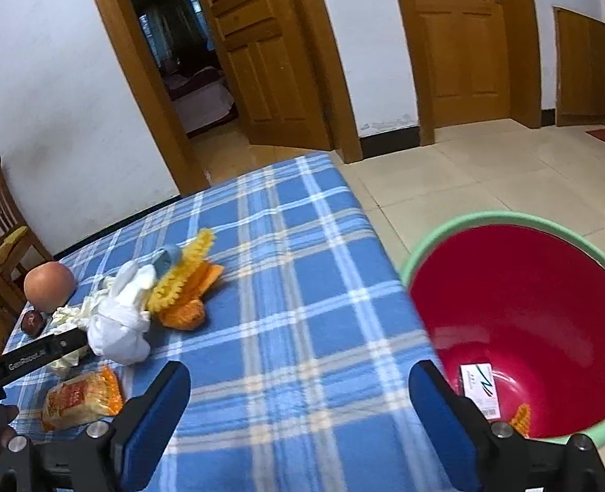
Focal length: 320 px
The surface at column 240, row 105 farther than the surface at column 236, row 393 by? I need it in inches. Approximately 77.2 inches.
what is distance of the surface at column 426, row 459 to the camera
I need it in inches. Approximately 5.1 inches.
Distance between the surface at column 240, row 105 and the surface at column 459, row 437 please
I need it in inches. Approximately 94.7 inches.
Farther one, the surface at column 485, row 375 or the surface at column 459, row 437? The surface at column 485, row 375.
